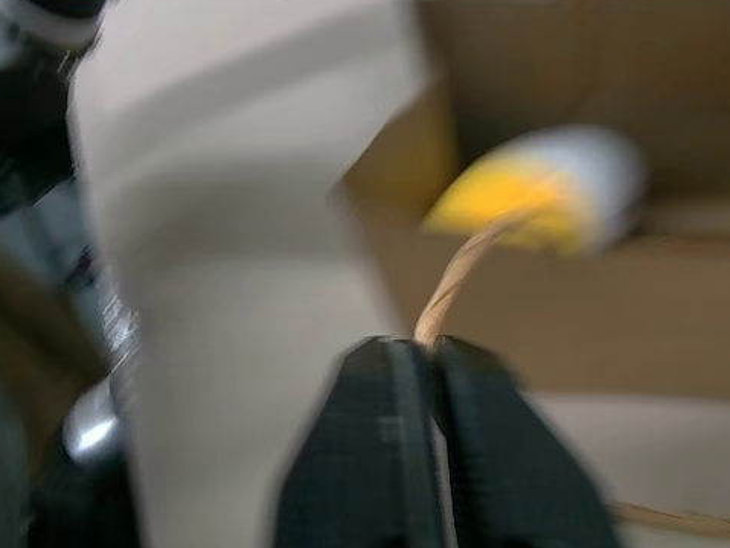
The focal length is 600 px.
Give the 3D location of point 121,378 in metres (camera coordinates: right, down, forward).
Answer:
(-0.131, 0.056, 0.321)

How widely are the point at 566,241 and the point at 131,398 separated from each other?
0.228m

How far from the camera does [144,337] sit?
0.330 m

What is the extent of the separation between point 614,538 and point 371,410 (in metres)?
0.028

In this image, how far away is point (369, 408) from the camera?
0.068 metres

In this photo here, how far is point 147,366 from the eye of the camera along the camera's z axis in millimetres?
318

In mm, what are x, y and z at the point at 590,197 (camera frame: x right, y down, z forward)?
(85, -29, 230)

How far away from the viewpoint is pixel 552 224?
0.725ft

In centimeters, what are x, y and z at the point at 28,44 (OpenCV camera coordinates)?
(-17.8, -12.1, 31.7)

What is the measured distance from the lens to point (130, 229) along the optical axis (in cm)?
38.6

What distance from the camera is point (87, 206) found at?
42.8 cm

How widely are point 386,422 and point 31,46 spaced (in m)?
0.338

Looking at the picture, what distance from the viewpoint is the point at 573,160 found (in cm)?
23.8

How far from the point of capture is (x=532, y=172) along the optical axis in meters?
0.235

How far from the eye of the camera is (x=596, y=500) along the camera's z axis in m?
0.063
